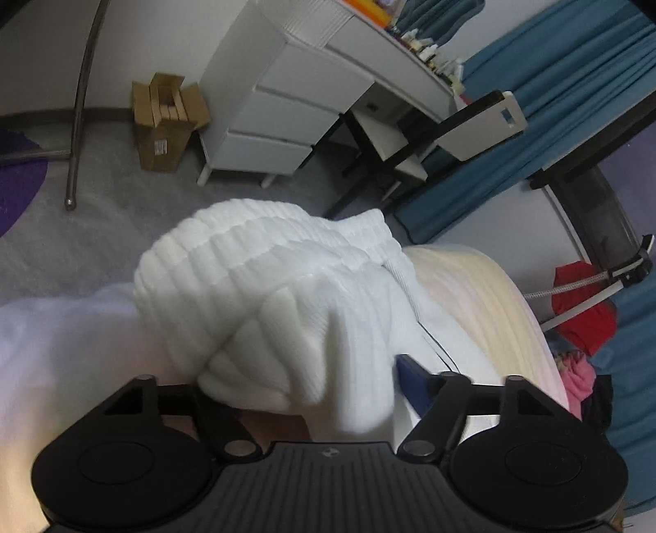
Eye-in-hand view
Prompt: how far away is the point at (x=227, y=487) from the camera in this shot
Give it in meters. Number only.
Response: 0.048

Prompt: how far away is the point at (x=477, y=194) from the camera in this shot
Give it in meters. Number only.
Response: 1.524

Prompt: how far away is the cardboard box at (x=164, y=123) from the camera in this shot
Give it in meters. Number only.
Response: 0.788

Prompt: how far away is the chair at (x=459, y=131) from the camera in this shot
Give it in meters. Number only.
Response: 0.974

Prompt: how far away is the white dresser at (x=312, y=107) from the camera in this shot
Give it in meters. Number only.
Response: 0.906

